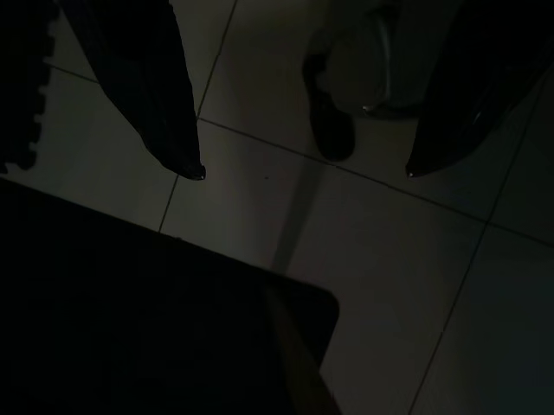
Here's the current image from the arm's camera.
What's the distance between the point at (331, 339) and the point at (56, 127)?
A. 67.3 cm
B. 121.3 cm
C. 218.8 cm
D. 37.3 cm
A. 67.3 cm
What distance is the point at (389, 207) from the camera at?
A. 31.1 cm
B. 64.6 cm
B. 64.6 cm
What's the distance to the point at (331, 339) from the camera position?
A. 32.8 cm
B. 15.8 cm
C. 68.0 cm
C. 68.0 cm
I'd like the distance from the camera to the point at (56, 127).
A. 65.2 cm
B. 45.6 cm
A. 65.2 cm
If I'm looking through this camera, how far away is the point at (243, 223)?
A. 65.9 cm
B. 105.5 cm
A. 65.9 cm
